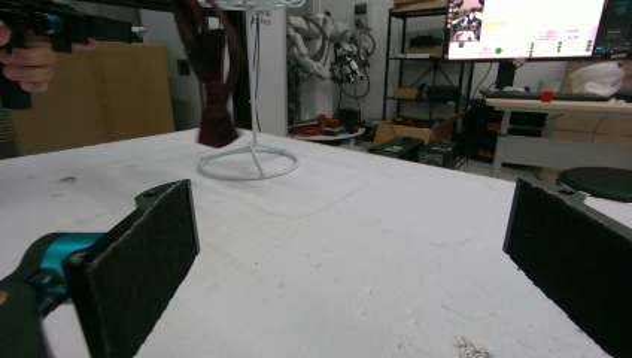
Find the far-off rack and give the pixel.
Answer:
(249, 160)

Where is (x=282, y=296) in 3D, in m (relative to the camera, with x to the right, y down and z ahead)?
(-0.021, 0.072, 0.199)

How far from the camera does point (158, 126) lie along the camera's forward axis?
1.943 meters

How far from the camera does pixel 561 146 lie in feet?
5.109

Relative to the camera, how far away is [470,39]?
1.527 m

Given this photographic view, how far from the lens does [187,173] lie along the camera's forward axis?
1.377 feet

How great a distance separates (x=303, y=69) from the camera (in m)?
2.951

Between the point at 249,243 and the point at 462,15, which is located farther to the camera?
the point at 462,15

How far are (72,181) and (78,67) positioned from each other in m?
1.605

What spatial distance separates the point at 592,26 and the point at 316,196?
1617 millimetres

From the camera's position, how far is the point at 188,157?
490mm

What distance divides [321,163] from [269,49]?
6.814 feet

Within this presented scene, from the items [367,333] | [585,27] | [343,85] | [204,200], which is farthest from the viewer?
[343,85]

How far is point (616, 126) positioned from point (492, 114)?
2.791 ft

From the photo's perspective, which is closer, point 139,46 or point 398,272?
point 398,272

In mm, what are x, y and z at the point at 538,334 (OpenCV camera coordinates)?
(117, 82, 169)

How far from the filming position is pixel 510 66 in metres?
1.557

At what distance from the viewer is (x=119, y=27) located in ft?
1.199
